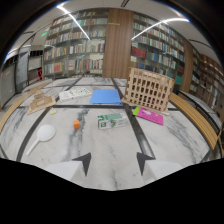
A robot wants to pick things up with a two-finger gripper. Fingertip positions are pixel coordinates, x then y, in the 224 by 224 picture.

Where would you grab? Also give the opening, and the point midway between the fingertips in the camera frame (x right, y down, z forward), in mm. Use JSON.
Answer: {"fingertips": [[71, 126], [82, 124]], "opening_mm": 52, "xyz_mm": [-166, 63, 388]}

